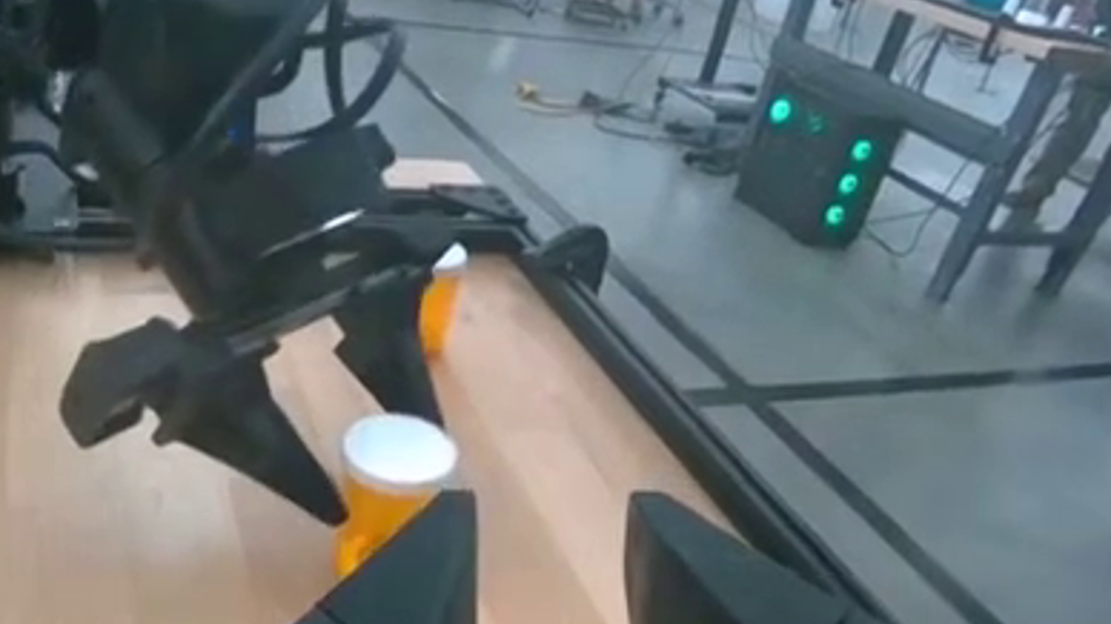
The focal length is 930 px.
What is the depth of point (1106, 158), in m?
3.369
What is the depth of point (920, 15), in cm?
323.2
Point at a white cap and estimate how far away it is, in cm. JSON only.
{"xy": [399, 456], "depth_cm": 35.9}
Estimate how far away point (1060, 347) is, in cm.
306.5
